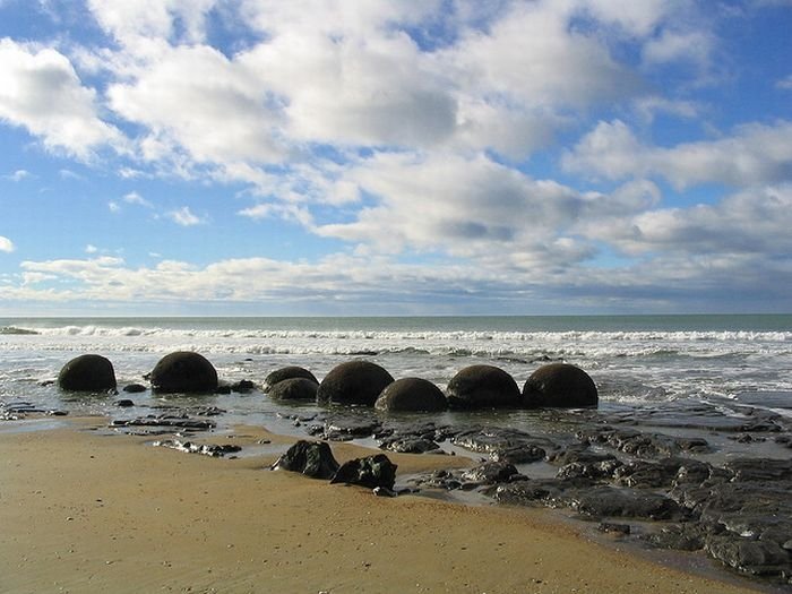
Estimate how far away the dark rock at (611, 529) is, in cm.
659.0
